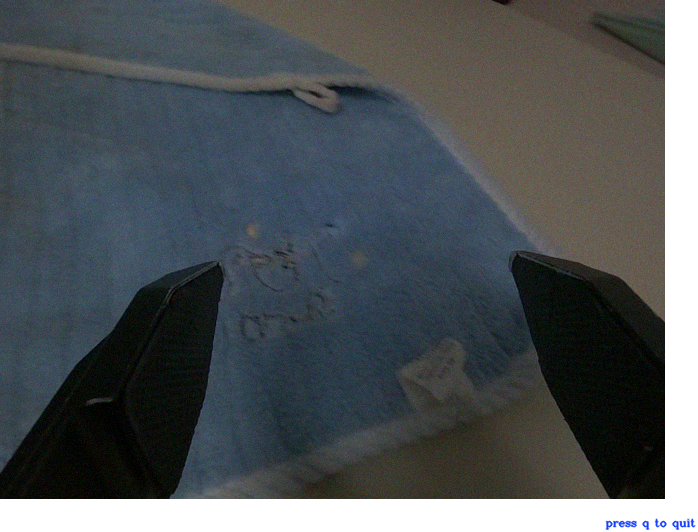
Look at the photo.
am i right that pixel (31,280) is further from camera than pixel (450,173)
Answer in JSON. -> {"estimate": false}
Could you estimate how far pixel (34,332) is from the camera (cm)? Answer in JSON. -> {"estimate_cm": 13.2}
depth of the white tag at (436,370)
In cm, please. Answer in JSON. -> {"estimate_cm": 13.5}
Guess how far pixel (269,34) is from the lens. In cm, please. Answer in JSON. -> {"estimate_cm": 28.9}
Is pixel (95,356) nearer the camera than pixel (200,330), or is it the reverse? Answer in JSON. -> {"estimate": "pixel (95,356)"}
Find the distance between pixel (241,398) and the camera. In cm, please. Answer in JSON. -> {"estimate_cm": 12.6}
